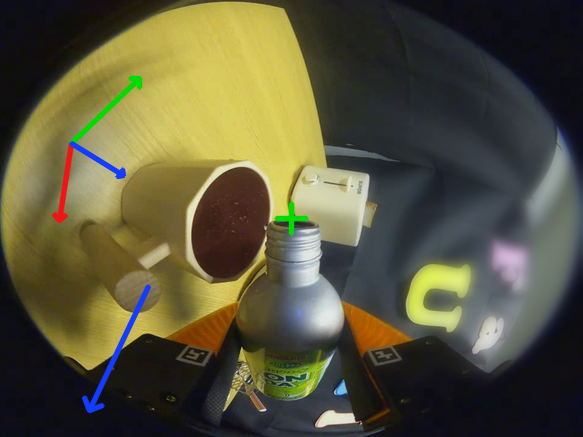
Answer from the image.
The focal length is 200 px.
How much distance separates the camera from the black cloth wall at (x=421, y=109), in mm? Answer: approx. 496 mm
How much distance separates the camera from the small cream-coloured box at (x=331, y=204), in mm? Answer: approx. 386 mm
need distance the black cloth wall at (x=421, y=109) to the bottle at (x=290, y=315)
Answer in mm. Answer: approx. 807 mm
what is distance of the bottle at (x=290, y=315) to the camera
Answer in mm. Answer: approx. 87 mm
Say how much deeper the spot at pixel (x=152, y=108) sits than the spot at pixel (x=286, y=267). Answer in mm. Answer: approx. 32 mm
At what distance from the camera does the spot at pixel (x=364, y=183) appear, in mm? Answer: approx. 373 mm
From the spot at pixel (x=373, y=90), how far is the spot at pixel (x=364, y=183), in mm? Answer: approx. 475 mm
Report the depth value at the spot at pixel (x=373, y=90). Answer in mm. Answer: approx. 510 mm
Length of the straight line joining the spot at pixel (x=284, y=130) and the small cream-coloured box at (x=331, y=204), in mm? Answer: approx. 190 mm
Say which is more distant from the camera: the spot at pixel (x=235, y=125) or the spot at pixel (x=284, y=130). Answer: the spot at pixel (x=284, y=130)
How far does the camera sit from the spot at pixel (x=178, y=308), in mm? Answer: approx. 200 mm
